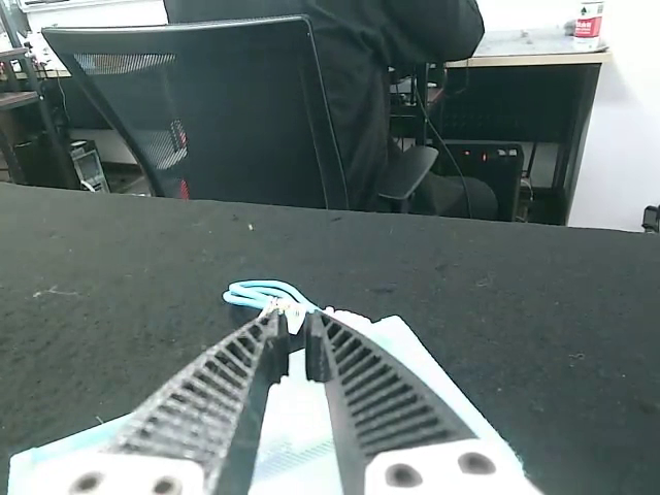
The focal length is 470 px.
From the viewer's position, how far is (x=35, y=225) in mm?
468

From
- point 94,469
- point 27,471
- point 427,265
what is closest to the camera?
point 94,469

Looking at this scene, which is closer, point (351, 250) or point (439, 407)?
point (439, 407)

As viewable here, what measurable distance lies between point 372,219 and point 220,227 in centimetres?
13.8

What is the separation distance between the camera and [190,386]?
96mm

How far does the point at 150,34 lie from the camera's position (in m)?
0.614

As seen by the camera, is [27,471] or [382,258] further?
[382,258]

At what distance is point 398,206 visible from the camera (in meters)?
0.662

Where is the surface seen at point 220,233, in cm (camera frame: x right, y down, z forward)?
(-9.2, -1.0, 41.6)

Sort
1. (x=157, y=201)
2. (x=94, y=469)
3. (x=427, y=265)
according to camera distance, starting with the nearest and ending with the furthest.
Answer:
(x=94, y=469) → (x=427, y=265) → (x=157, y=201)

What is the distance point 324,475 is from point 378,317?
111mm

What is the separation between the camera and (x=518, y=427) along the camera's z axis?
0.230 metres

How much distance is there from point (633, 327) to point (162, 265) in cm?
33.2

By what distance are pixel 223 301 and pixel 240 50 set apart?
38.5 cm

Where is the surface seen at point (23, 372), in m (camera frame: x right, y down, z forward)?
(-0.188, 0.081, 0.294)

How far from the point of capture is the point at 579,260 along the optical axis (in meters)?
0.329

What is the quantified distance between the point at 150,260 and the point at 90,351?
0.334 ft

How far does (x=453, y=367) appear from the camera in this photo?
0.864ft

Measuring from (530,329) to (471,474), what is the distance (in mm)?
231

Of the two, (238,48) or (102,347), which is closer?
(102,347)

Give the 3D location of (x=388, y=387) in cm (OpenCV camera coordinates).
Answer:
(1.3, 2.9, 9.5)

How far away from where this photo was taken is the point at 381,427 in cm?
8.6

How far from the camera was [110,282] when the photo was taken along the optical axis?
0.370 meters
